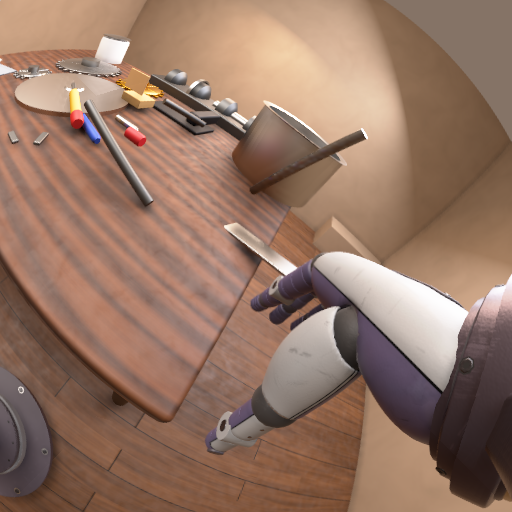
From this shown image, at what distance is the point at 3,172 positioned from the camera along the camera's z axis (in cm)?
24.0

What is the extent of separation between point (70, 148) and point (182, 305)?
438 mm

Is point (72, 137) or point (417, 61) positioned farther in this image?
point (417, 61)

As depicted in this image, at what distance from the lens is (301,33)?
5.171 ft

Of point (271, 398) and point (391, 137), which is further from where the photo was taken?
point (391, 137)

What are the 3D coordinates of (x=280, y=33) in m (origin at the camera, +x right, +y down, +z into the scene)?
(0.247, -2.241, 1.629)

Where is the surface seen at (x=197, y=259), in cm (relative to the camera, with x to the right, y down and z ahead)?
(-10.5, 0.6, 41.6)

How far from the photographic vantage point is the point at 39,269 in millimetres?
229

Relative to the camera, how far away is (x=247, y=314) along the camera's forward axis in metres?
1.42

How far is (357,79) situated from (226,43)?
143.2cm

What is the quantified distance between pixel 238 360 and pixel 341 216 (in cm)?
197.9

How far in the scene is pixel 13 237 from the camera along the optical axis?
0.22m

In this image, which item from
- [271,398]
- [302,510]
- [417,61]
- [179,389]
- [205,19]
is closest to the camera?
[271,398]

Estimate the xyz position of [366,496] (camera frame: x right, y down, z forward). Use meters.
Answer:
(0.677, 1.474, 0.791)

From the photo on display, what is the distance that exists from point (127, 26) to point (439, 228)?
4.61 meters

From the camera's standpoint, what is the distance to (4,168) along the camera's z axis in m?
0.24

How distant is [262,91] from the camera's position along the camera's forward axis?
2050mm

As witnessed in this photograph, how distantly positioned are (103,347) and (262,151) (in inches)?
25.17

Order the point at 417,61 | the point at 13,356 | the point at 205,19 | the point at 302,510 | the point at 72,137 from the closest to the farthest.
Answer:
1. the point at 72,137
2. the point at 13,356
3. the point at 302,510
4. the point at 417,61
5. the point at 205,19

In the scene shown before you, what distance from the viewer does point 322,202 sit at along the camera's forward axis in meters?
2.51

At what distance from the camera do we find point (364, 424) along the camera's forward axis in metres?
1.31

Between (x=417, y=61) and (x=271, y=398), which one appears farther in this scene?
(x=417, y=61)

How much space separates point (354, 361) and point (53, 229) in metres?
0.41
